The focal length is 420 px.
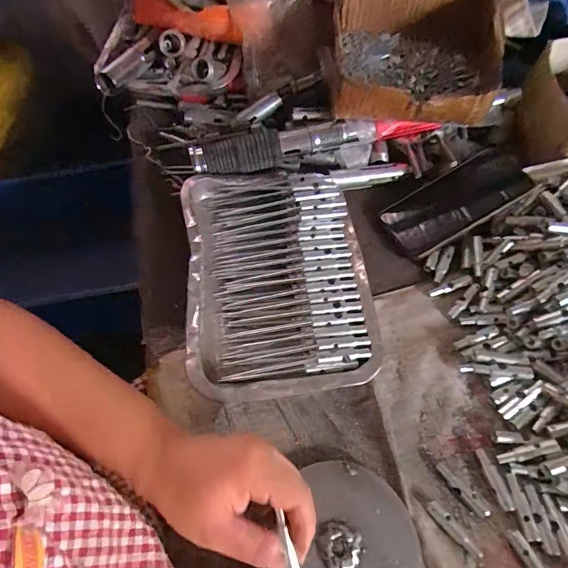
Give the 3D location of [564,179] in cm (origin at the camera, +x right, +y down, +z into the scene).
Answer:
(32.2, -12.0, 49.7)

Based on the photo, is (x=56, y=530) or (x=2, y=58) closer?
(x=56, y=530)

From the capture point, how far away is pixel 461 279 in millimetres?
467

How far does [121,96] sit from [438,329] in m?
0.468

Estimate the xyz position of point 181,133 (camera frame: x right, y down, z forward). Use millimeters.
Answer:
(-131, -192, 538)

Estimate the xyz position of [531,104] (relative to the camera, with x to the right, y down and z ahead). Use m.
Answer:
(0.306, -0.222, 0.535)

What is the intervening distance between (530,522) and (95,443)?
1.169ft

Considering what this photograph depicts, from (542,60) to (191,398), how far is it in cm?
55.9

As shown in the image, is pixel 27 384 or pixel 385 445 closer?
pixel 27 384

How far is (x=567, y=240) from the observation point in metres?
0.446

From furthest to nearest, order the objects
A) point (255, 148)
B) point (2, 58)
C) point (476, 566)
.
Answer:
point (2, 58) → point (255, 148) → point (476, 566)

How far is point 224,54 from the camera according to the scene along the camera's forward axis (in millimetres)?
546

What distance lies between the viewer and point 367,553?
0.335 m

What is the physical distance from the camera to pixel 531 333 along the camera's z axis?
0.423m

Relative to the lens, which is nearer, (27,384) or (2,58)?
(27,384)

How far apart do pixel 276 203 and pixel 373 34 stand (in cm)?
25.6

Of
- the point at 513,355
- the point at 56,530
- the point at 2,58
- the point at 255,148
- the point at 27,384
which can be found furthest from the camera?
the point at 2,58

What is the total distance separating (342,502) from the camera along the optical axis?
13.85 inches

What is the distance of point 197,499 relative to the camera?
0.269 meters

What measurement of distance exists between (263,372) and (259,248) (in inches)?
5.45

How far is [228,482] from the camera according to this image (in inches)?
10.60

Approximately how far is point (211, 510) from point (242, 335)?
0.572ft

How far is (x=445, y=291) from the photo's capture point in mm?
462
